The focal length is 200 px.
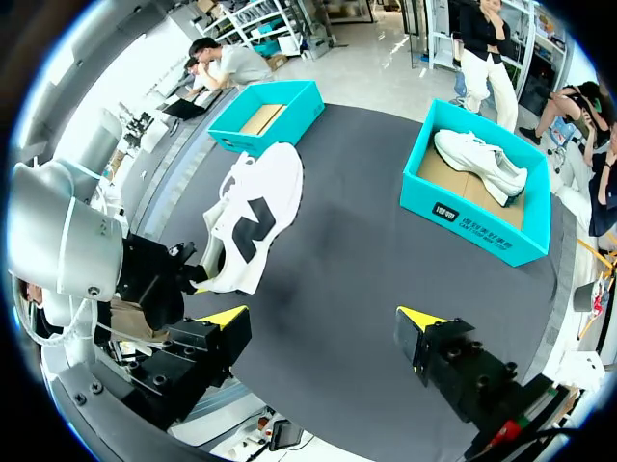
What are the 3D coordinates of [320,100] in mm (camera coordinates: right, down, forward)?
(-11, -501, 622)

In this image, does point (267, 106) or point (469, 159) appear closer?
point (469, 159)

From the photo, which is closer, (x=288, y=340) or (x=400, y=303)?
(x=400, y=303)

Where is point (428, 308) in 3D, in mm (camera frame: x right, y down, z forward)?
(235, 161, 391)

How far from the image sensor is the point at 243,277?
324 mm

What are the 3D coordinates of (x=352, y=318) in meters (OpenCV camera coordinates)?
(0.066, 0.186, 0.434)

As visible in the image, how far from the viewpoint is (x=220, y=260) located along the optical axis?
0.319 m

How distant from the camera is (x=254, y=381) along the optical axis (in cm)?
44.4

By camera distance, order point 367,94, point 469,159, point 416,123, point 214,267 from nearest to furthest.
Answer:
point 214,267, point 469,159, point 416,123, point 367,94

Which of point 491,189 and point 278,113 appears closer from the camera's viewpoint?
point 491,189

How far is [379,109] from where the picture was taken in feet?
5.238

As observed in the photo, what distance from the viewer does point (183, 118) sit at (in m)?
1.139

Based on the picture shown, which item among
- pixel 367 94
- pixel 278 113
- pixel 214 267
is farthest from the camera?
pixel 367 94

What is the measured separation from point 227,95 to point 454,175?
1.478 metres

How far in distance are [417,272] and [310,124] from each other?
1.973 ft

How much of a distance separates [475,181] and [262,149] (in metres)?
0.646

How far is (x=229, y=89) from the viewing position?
42.48 inches

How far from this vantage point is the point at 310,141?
0.625 m

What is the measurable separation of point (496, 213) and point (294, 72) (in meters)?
3.186

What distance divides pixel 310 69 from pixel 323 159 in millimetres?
2706

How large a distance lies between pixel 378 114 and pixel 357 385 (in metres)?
0.812

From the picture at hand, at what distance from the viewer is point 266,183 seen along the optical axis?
0.305 m

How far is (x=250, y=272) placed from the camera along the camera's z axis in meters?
0.332
